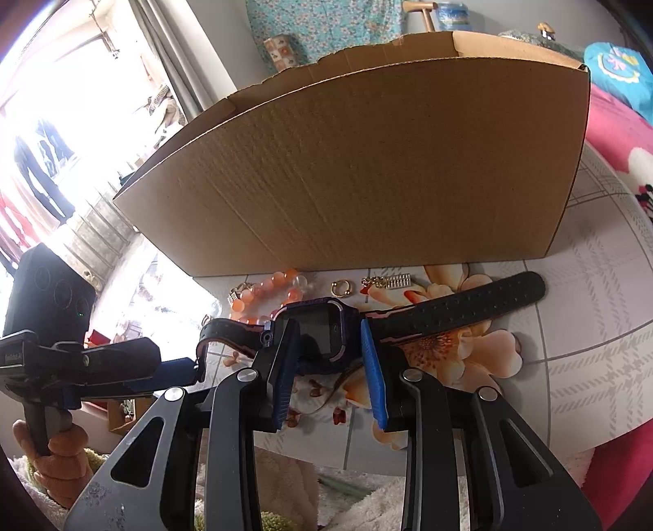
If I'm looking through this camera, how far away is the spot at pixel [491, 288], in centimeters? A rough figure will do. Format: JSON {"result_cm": 11}
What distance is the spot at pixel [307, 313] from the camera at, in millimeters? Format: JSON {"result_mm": 133}
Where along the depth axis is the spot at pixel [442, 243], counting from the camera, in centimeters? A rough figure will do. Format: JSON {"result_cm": 13}
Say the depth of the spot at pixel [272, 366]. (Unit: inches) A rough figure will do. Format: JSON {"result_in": 3}
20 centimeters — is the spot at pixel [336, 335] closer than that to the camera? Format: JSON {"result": true}
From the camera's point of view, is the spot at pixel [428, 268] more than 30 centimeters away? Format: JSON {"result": false}
